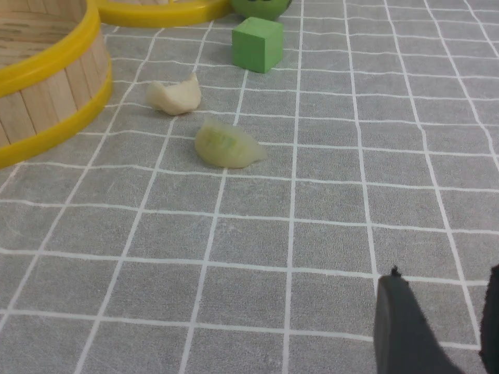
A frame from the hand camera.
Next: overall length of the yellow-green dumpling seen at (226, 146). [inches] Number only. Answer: 2.1
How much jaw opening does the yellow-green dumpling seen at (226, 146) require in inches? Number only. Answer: 1.3
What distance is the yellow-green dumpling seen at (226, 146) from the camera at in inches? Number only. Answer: 13.1
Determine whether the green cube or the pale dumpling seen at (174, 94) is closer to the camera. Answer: pale dumpling
